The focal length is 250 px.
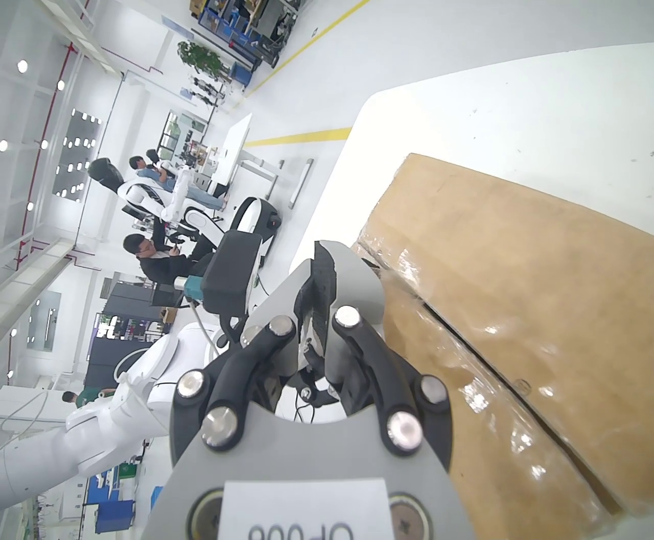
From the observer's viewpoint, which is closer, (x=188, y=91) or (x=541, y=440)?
(x=541, y=440)

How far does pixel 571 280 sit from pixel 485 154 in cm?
30.5

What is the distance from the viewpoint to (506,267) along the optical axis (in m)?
0.173

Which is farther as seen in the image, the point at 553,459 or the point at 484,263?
the point at 484,263

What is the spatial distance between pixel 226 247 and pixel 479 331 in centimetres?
20.5

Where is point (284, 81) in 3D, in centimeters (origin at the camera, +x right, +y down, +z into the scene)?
(-53.0, -277.1, 365.2)

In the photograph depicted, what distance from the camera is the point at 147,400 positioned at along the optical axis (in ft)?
0.859

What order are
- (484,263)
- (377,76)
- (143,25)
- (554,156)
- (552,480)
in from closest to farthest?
(552,480) < (484,263) < (554,156) < (377,76) < (143,25)

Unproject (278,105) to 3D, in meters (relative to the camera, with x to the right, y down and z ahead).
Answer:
(-0.615, -2.328, 3.571)

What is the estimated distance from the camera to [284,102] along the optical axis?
3.349 meters

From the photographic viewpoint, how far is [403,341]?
0.229 metres

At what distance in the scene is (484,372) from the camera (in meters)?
0.169

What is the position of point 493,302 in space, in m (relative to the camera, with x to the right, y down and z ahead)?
(0.127, 0.030, 0.174)

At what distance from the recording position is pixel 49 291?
5.245 metres

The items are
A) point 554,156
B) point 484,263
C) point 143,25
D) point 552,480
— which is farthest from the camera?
point 143,25

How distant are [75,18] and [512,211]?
7.315 m

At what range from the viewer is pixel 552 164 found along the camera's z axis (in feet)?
0.934

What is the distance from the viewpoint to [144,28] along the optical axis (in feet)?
16.305

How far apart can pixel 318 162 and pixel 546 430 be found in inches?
91.28

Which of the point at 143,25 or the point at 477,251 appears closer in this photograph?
the point at 477,251

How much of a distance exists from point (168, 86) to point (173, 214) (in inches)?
246.85

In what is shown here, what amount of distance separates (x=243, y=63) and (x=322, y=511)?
6.909 meters

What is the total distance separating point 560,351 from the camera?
0.136m
